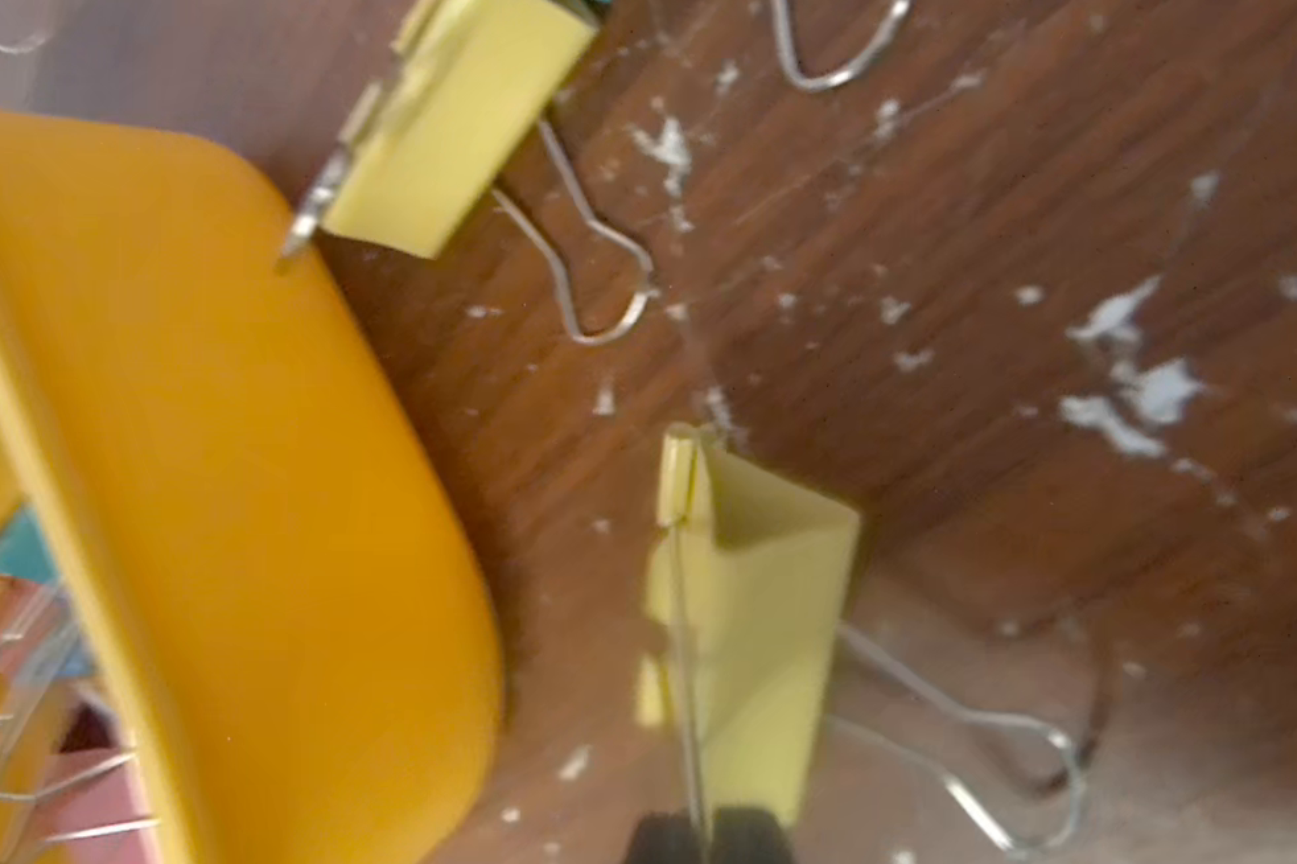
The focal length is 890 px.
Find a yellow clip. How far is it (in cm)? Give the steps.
Pixel: (498, 32)
Opposite edges: (399, 55), (527, 129)
Size in the image = √((527 - 399)² + (129 - 55)²) = 148 px
Real size ≈ 2.2 cm
Depth = focal length · real size / size in the image = 890 · 2.2 / 148 = 13.2 cm
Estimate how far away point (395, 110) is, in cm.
13.4
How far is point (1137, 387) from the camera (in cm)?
10.2
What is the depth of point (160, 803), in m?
0.104
